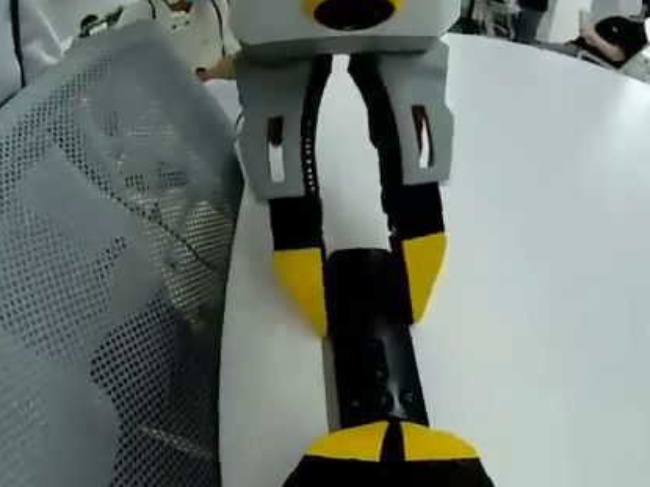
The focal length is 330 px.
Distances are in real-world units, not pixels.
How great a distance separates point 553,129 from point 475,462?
36.9cm

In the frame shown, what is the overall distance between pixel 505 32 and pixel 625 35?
2.724 ft

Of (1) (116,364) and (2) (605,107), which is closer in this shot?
(1) (116,364)

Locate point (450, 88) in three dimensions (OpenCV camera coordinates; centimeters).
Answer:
(14.7, -19.7, 35.9)

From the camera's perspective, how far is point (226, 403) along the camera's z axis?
14.4 centimetres

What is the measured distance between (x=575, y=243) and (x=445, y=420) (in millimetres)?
159

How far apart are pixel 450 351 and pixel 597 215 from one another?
0.184 m

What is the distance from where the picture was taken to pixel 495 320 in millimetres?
157

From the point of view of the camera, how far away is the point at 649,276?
0.156 metres

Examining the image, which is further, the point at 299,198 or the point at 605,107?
the point at 605,107

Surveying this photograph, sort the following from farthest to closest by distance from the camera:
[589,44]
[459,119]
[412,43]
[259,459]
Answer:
[589,44]
[459,119]
[259,459]
[412,43]

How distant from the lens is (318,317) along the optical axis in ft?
0.506

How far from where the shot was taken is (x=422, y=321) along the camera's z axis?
0.162 metres

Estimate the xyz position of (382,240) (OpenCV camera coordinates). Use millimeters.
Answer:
(36, -2, 202)

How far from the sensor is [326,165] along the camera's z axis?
258mm

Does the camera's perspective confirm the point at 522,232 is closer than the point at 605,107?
Yes

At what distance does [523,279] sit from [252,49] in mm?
185

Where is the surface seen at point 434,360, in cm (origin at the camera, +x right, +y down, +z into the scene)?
(5.2, 5.7, 14.7)

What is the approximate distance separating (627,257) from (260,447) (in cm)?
27.3

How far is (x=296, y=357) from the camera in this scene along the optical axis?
6.16 inches

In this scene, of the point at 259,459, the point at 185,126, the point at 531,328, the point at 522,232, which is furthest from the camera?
the point at 185,126

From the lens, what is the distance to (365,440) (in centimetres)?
8.5

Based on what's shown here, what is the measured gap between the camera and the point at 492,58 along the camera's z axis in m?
0.464
